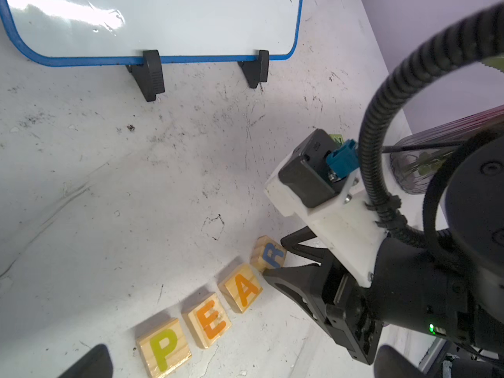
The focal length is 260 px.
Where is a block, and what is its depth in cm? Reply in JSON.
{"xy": [163, 345], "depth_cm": 18.5}
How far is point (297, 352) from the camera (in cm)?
26.6
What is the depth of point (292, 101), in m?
0.371
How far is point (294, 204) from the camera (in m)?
0.161
